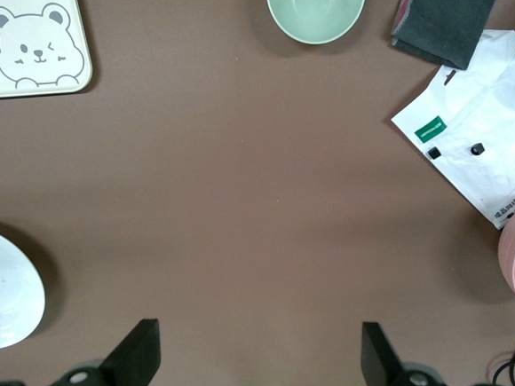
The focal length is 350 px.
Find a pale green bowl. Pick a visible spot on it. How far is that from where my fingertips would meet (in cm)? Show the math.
Where the fingertips would meet: at (263, 329), depth ≈ 16.4 cm
Pale green bowl: at (314, 17), depth ≈ 45.6 cm
Ahead = object depth − fingertip depth = 45.6 − 16.4 = 29.2 cm
Right of the fingertips ≈ 4.8 cm
Down from the fingertips ≈ -31.0 cm
Total distance = √(ahead² + right² + down²) = √(29.2² + 4.8² + (-31.0)²) = 42.9 cm
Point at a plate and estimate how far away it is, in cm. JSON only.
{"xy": [22, 294], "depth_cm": 55.7}
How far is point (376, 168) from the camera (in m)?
0.528
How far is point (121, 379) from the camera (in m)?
0.115
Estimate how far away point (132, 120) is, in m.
0.494
